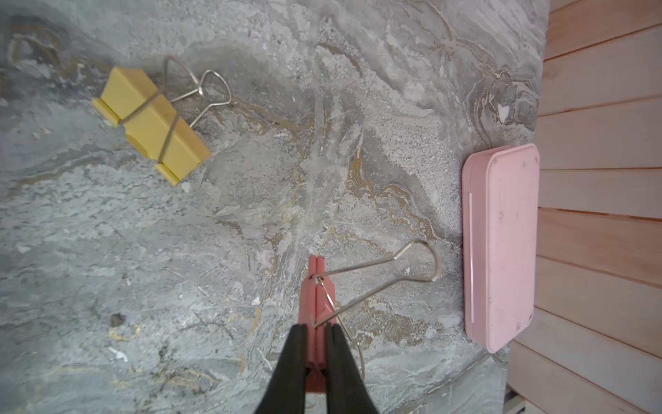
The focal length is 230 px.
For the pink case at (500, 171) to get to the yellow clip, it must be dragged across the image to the left.
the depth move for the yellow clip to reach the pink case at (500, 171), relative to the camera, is farther
